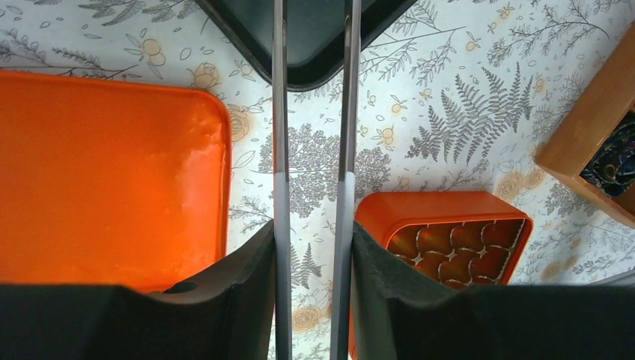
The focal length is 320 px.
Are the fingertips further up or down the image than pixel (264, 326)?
In the image, the fingertips appear further up.
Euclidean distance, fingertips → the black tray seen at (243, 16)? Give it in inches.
The gap between the jaw tips and the black tray seen at (243, 16) is about 6.4 inches.
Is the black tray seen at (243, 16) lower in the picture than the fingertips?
No.
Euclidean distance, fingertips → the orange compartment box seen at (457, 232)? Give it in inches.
The gap between the jaw tips and the orange compartment box seen at (457, 232) is about 9.5 inches.
